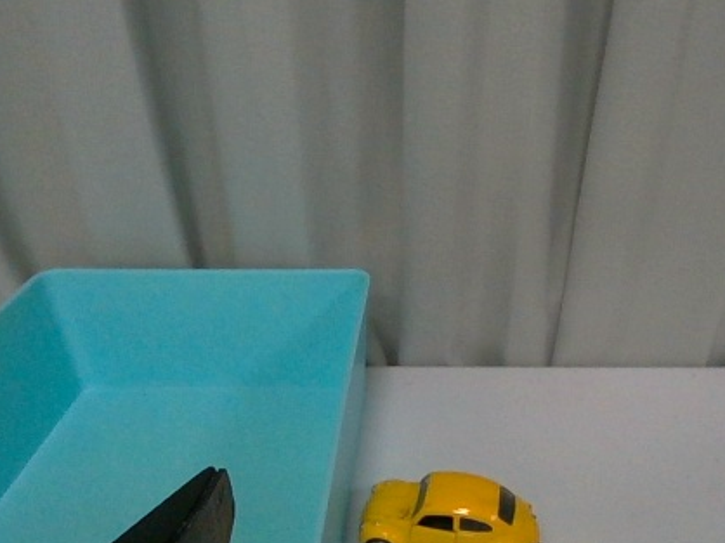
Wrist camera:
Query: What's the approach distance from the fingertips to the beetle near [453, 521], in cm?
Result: 20.4 centimetres
